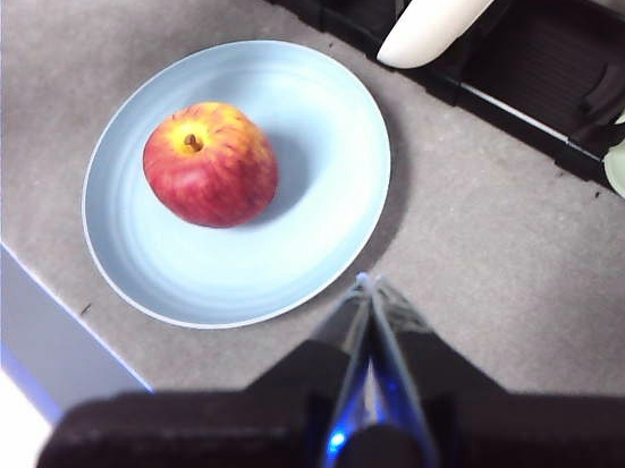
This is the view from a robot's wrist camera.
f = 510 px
Query: Is a small cleared corner of the counter enough for the blue plate at <187, 274> if it's enough for the apple?
Result: No.
Query: In the sentence 'the blue plate at <187, 274> is ___ than the apple', which word makes the sentence false, bigger or smaller?
Result: Smaller.
Query: Does moving the blue plate at <187, 274> to the image centre require increasing its x-coordinate?
Result: Yes.
Query: If a marble started at the blue plate at <187, 274> and rolled straight toward the left edge of the photo, would it cross the photo's centre line?
Result: No.
